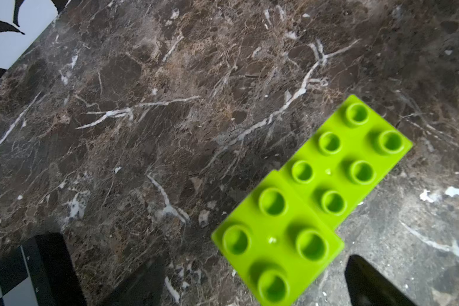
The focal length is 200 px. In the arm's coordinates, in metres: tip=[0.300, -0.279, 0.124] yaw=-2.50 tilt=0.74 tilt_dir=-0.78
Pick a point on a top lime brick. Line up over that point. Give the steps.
Top lime brick: at (278, 243)
Going straight down, the gripper lands at: (251, 263)
Offset right in the picture: about 0.014 m
Offset up in the picture: about 0.013 m
Picture right, in the arm's axes = (cos(yaw), sin(yaw)) = (cos(-2.50), sin(-2.50)) = (-0.801, -0.598)
Picture up, in the arm's axes = (-sin(yaw), cos(yaw)) = (0.598, -0.801)
Move = offset right * picture right + offset up * picture up = 0.014 * (-0.801, -0.598) + 0.013 * (0.598, -0.801) = (-0.003, -0.019) m
Target = tip + move = (0.300, -0.279) + (-0.003, -0.019) = (0.297, -0.298) m
Distance to move = sqrt((-0.003)^2 + (-0.019)^2) = 0.019 m
Already lined up (within 0.02 m)? 0.019 < 0.02, so yes
